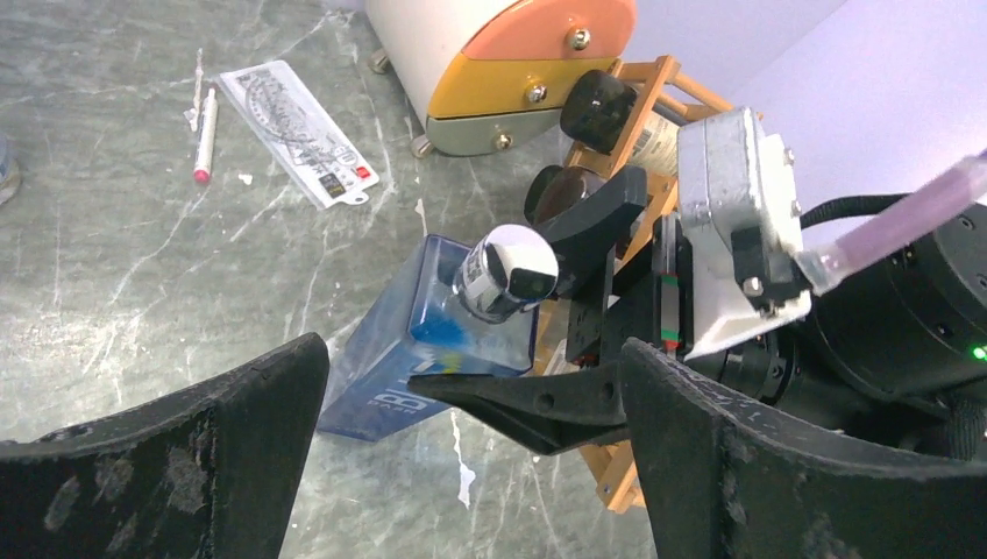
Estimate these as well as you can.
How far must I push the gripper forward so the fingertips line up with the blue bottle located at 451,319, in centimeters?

4.7 centimeters from the fingertips.

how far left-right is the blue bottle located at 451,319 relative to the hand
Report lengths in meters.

0.013 meters to the left, approximately.

